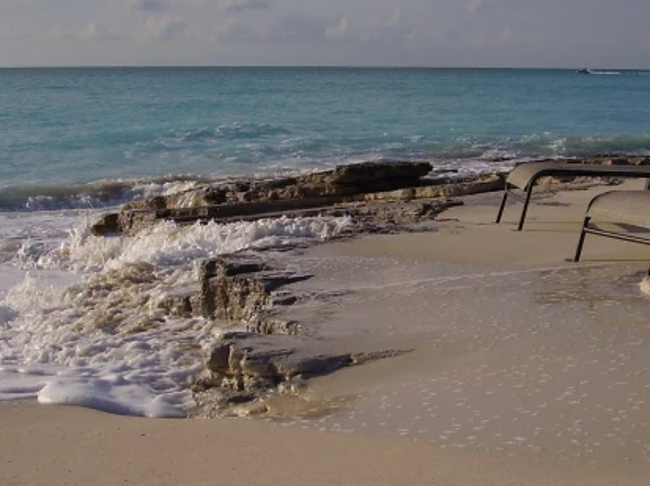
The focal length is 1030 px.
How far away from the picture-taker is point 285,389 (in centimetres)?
478

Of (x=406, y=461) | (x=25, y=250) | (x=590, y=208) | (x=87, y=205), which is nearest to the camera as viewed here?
(x=406, y=461)

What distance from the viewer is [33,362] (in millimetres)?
5899

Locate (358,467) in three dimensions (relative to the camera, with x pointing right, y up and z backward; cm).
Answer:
(12, -79, -362)

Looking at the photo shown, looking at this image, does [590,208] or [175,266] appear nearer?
[590,208]

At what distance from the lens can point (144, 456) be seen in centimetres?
394

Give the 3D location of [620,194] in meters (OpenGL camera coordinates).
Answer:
(1.97, 0.33, -6.78)

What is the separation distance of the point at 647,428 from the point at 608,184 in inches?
333

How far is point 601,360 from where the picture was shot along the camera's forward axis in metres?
4.58

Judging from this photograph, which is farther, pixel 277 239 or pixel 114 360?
pixel 277 239

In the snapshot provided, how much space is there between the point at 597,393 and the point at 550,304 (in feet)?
4.99

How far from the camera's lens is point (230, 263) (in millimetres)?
7059

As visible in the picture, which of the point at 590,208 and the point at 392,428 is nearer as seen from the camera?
the point at 392,428

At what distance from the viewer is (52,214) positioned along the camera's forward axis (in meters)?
15.1

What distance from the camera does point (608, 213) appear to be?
263 inches

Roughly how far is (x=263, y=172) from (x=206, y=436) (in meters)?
16.1

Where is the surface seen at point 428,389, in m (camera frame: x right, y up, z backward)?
(0.45, -0.63, -4.44)

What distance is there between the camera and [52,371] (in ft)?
18.6

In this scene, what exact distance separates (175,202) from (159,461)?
8.09 m

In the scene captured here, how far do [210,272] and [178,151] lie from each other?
1851 centimetres

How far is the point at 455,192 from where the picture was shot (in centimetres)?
1115

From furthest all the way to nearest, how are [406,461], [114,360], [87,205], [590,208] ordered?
[87,205] > [590,208] > [114,360] > [406,461]

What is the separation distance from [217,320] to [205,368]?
1.13 meters
